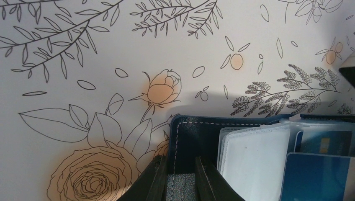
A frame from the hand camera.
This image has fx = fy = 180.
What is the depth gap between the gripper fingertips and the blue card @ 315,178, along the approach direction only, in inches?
Around 0.4 inches.
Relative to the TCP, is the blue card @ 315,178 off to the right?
Yes.
